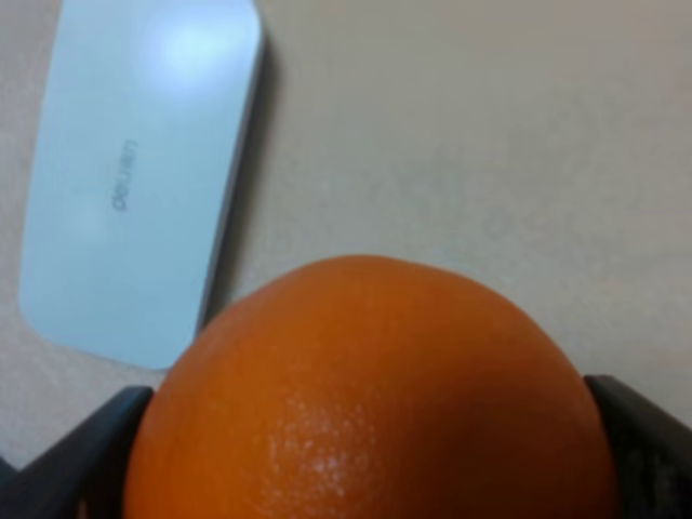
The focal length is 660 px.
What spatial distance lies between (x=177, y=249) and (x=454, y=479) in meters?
0.156

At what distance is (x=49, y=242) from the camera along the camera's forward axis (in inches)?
8.60

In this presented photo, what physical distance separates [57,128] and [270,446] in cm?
16.9

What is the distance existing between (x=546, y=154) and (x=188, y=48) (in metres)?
0.123

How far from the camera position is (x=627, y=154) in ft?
0.743

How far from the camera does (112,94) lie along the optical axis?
208 millimetres

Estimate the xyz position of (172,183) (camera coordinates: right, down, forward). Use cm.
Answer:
(-5.6, -2.5, 21.2)

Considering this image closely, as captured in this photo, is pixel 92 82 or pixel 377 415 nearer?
pixel 377 415

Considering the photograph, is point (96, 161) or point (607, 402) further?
point (96, 161)

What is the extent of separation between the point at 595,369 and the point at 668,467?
14.8cm

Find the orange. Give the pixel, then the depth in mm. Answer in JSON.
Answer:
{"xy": [369, 399], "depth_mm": 80}

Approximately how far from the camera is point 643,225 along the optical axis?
23.1cm

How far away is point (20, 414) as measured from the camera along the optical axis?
254mm

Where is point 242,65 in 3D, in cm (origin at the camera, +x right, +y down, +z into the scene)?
(-3.3, -6.1, 20.6)

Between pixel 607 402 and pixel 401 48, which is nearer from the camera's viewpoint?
pixel 607 402

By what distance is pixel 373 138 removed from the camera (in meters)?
0.231

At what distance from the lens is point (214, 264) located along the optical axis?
0.226m

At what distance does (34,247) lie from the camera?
0.722 ft
